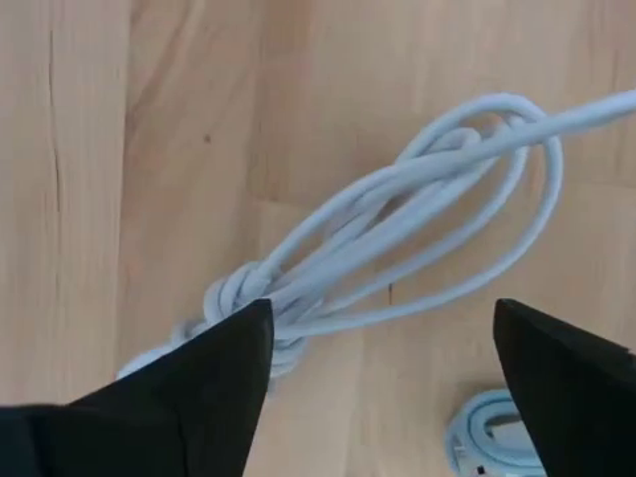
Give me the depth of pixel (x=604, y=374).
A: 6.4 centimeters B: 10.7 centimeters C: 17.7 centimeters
A: 6.4 centimeters
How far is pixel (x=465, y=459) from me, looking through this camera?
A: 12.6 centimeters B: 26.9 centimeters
A: 12.6 centimeters
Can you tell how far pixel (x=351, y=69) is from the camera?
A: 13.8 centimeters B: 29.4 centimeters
A: 13.8 centimeters
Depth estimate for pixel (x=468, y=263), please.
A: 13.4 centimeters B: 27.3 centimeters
A: 13.4 centimeters
